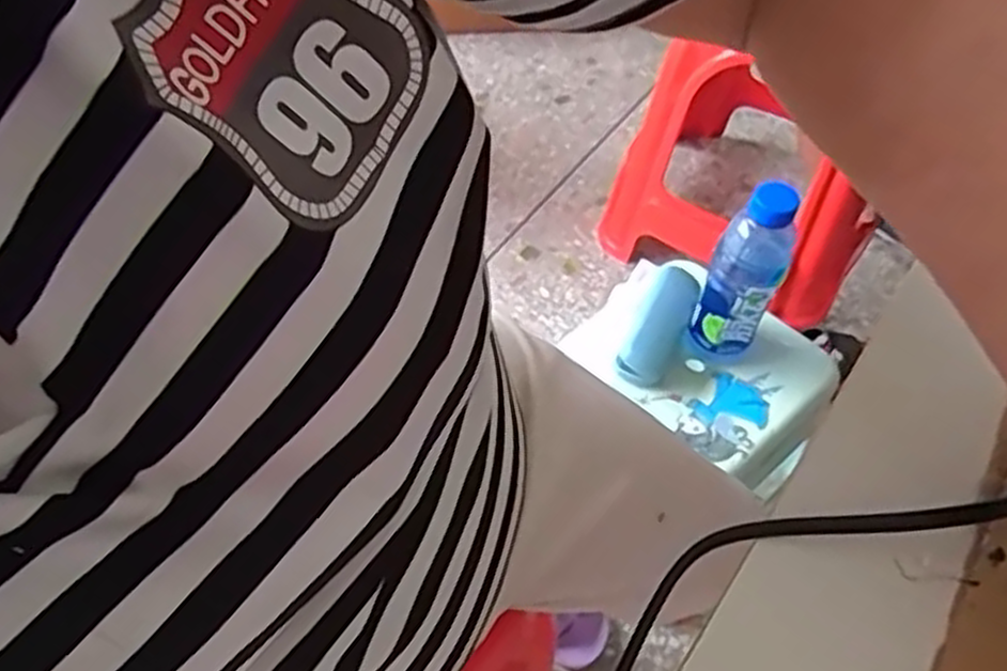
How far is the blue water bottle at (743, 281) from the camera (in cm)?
79.7
